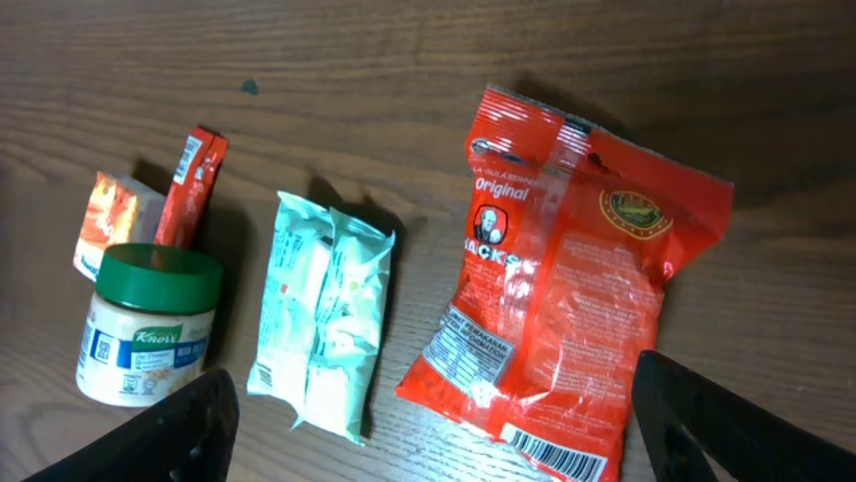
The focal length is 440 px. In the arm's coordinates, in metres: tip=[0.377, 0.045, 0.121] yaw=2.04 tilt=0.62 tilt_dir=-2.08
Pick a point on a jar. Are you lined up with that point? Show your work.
Jar: at (147, 330)
Where the gripper would land if lowered straight down: (509, 336)
Error right in the image ≈ -0.197 m
Error up in the image ≈ -0.007 m
Image right, in the arm's axes = (cos(yaw), sin(yaw)) = (cos(2.04), sin(2.04)) = (-0.452, 0.892)
Image up, in the arm's axes = (-sin(yaw), cos(yaw)) = (-0.892, -0.452)
Move = error right · image right + error up · image up = -0.197 · (-0.452, 0.892) + (-0.007) · (-0.892, -0.452) = (0.095, -0.173) m
Target = tip + move = (0.377, 0.045) + (0.095, -0.173) = (0.472, -0.128) m
Distance to move = √(0.095² + (-0.173)²) = 0.197 m
Lined up (within 0.02 m)? 0.197 ≥ 0.02, so no
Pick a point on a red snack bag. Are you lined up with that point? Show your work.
Red snack bag: at (593, 218)
Where the gripper would land if lowered straight down: (509, 336)
Error right in the image ≈ 0.034 m
Error up in the image ≈ 0.048 m
Image right, in the arm's axes = (cos(yaw), sin(yaw)) = (cos(2.04), sin(2.04)) = (-0.452, 0.892)
Image up, in the arm's axes = (-sin(yaw), cos(yaw)) = (-0.892, -0.452)
Move = error right · image right + error up · image up = 0.034 · (-0.452, 0.892) + 0.048 · (-0.892, -0.452) = (-0.058, 0.009) m
Target = tip + move = (0.377, 0.045) + (-0.058, 0.009) = (0.319, 0.054) m
Distance to move = √((-0.058)² + 0.009²) = 0.059 m
Lined up (within 0.02 m)? 0.059 ≥ 0.02, so no
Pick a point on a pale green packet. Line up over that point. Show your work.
Pale green packet: at (328, 265)
Where the gripper would land if lowered straight down: (509, 336)
Error right in the image ≈ -0.096 m
Error up in the image ≈ 0.030 m
Image right, in the arm's axes = (cos(yaw), sin(yaw)) = (cos(2.04), sin(2.04)) = (-0.452, 0.892)
Image up, in the arm's axes = (-sin(yaw), cos(yaw)) = (-0.892, -0.452)
Move = error right · image right + error up · image up = -0.096 · (-0.452, 0.892) + 0.030 · (-0.892, -0.452) = (0.017, -0.099) m
Target = tip + move = (0.377, 0.045) + (0.017, -0.099) = (0.394, -0.054) m
Distance to move = √(0.017² + (-0.099)²) = 0.100 m
Lined up before the move (within 0.02 m)? 0.100 ≥ 0.02, so no
